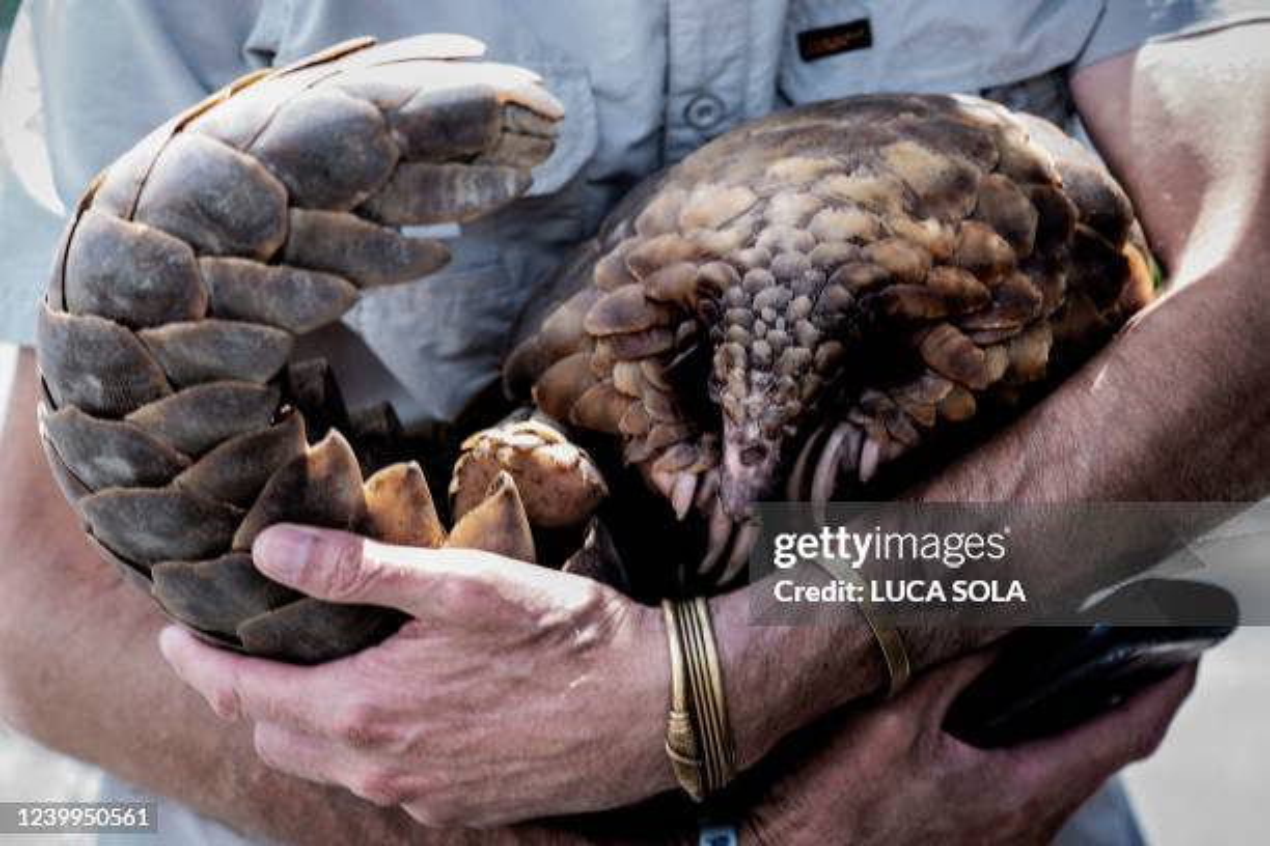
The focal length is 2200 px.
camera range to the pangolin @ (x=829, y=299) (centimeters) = 70.7
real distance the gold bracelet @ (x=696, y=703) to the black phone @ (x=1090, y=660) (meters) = 0.156
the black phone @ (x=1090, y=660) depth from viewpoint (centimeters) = 82.7
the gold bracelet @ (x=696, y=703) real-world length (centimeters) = 7.1
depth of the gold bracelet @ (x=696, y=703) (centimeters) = 78.4
